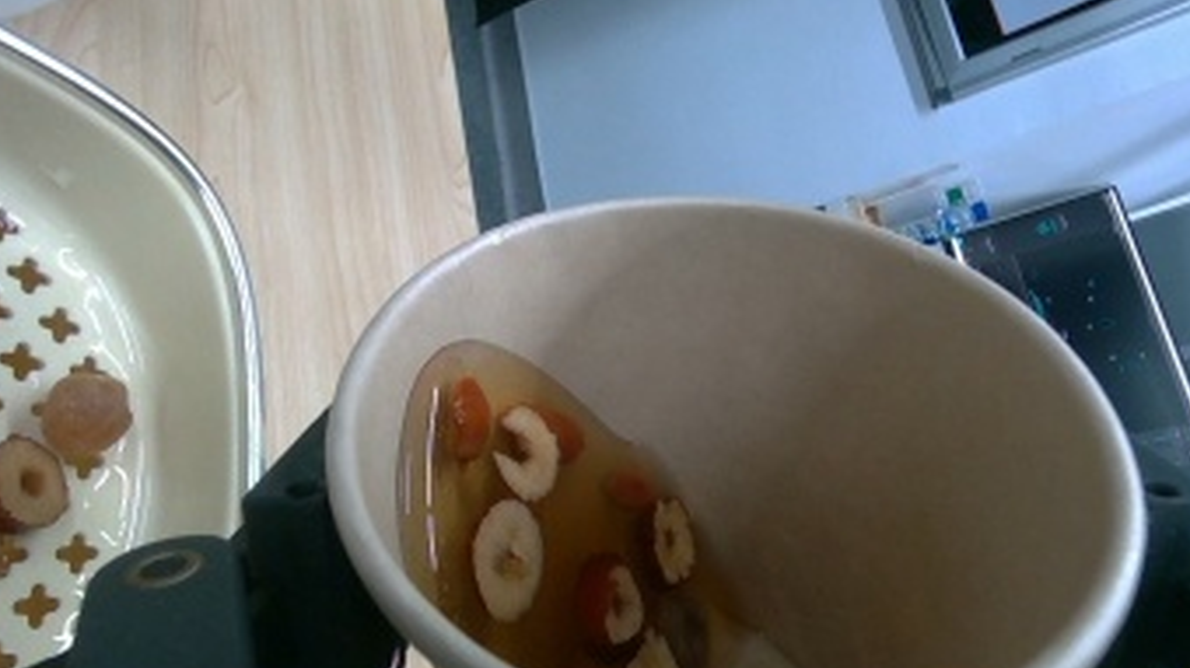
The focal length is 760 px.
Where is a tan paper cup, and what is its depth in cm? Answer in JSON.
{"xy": [873, 417], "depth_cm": 10.5}
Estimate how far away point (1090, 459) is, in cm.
7.2
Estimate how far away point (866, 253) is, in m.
0.097
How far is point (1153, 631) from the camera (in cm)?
7.2
